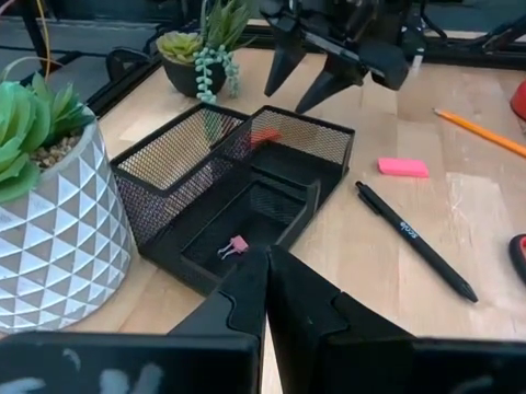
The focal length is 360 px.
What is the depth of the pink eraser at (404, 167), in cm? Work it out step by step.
Physical span ≈ 4.8 cm
Endpoints: (378, 166), (426, 168)
Span in the image = √((426 - 378)² + (168 - 166)²) = 48 px
Distance = focal length × physical span / span in the image = 360 × 4.8 / 48 = 36.0 cm
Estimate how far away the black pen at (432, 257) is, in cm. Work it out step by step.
Physical span ≈ 14.6 cm
Endpoints: (355, 183), (476, 300)
Span in the image = √((476 - 355)² + (300 - 183)²) = 168 px
Distance = focal length × physical span / span in the image = 360 × 14.6 / 168 = 31.3 cm
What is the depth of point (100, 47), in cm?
298.9
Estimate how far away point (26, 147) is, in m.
0.189
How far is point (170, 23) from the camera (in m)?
3.318
